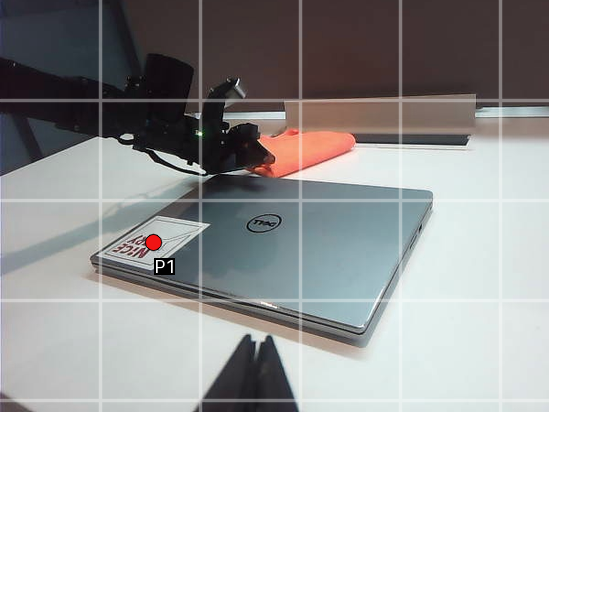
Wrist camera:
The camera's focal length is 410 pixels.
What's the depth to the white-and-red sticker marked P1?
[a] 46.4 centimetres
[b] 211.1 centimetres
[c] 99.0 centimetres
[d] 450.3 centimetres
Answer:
[a]
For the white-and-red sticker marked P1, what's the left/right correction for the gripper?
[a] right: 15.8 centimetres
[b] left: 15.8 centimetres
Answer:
[b]
